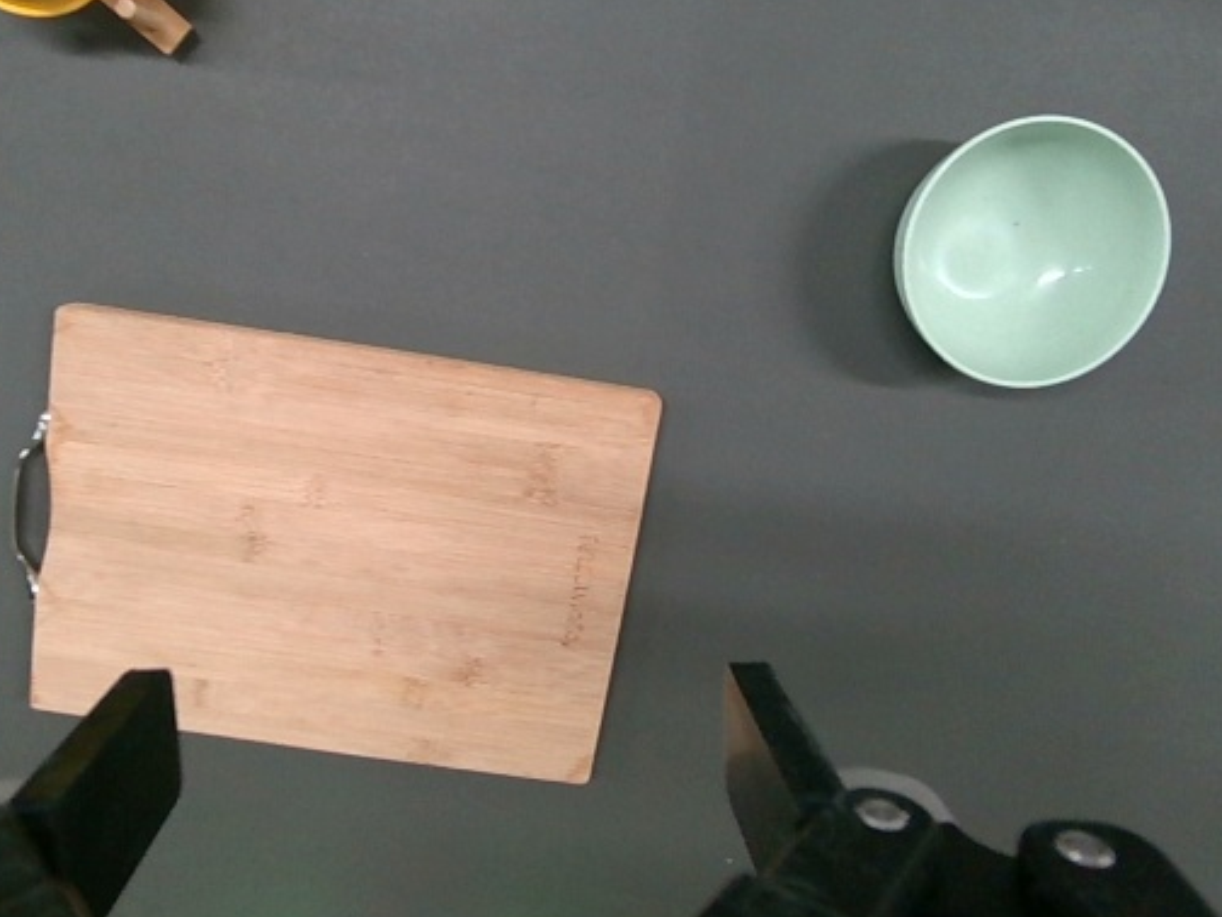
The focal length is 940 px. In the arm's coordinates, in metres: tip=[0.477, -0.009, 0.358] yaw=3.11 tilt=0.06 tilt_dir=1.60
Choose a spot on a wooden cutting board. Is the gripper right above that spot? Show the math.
Wooden cutting board: pixel (369, 549)
Going straight down, the gripper lands at: (493, 389)
Error right in the image ≈ -0.071 m
Error up in the image ≈ -0.089 m
Image right, in the arm's axes = (cos(yaw), sin(yaw)) = (cos(3.11), sin(3.11)) = (-1.000, 0.032)
Image up, in the arm's axes = (-sin(yaw), cos(yaw)) = (-0.032, -1.000)
Move = error right · image right + error up · image up = -0.071 · (-1.000, 0.032) + (-0.089) · (-0.032, -1.000) = (0.074, 0.087) m
Goal = tip + move = (0.477, -0.009) + (0.074, 0.087) = (0.551, 0.078) m
Length of the move = √(0.074² + 0.087²) = 0.114 m
Lined up (within 0.02 m)? 0.114 ≥ 0.02, so no
